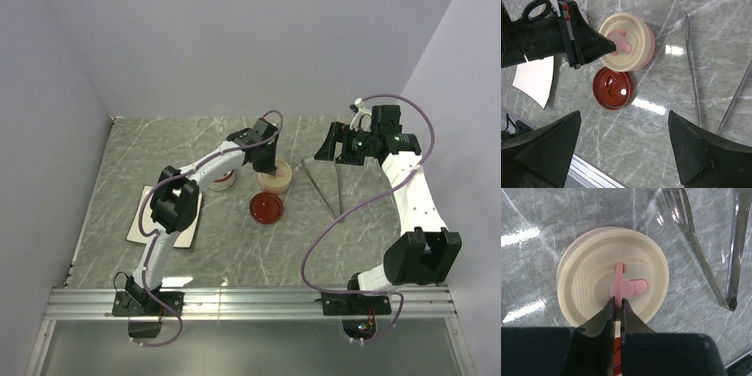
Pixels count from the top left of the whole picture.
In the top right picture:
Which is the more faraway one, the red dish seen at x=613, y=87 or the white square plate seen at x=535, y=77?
the white square plate
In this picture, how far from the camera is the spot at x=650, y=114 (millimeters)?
388 mm
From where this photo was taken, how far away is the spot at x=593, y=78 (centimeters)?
46.4 cm
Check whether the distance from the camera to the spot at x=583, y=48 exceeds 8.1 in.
yes
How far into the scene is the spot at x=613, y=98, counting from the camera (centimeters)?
42.5 cm
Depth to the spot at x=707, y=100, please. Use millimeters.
322 mm
